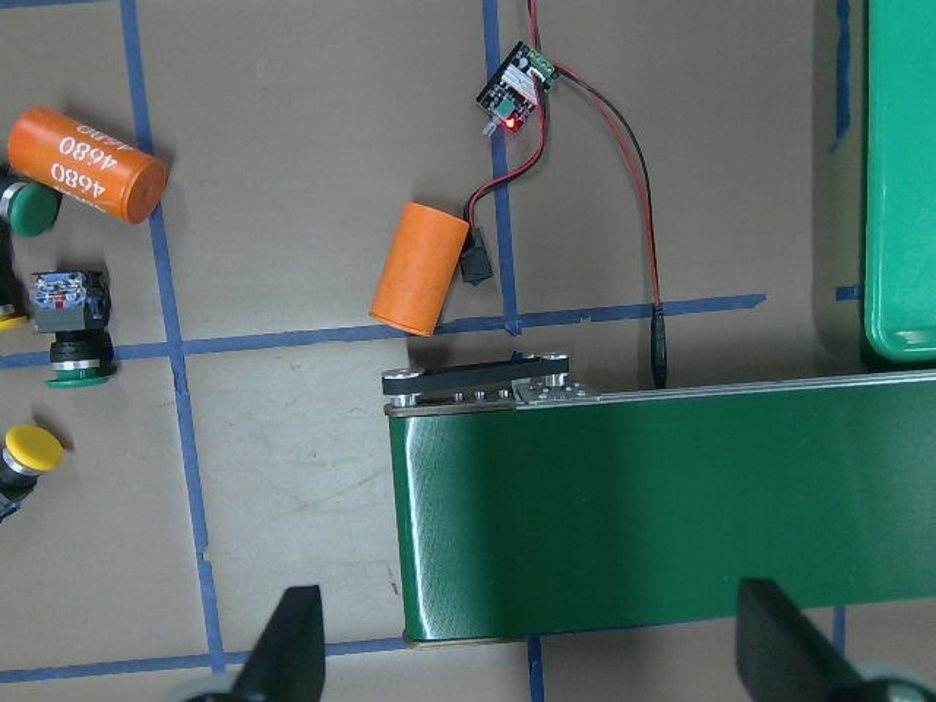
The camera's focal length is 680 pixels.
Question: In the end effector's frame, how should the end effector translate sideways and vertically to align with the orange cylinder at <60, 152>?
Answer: 10.6 in to the left and 6.0 in up.

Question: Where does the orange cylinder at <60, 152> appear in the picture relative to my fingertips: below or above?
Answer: Above.

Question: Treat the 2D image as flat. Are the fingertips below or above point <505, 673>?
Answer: Above.

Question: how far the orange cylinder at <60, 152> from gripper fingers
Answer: 16.2 in.

